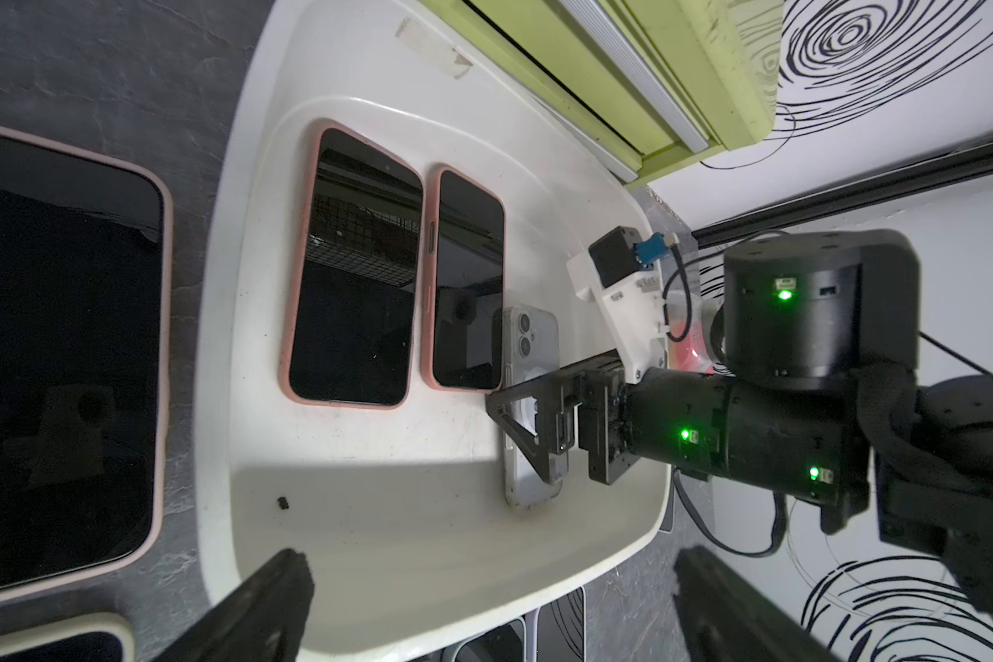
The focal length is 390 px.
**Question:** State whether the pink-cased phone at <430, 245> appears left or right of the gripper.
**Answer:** left

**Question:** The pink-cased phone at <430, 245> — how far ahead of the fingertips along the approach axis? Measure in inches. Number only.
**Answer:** 8.3

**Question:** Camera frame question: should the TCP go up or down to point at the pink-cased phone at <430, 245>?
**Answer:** up

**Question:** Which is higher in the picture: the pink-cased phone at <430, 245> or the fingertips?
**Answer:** the pink-cased phone at <430, 245>

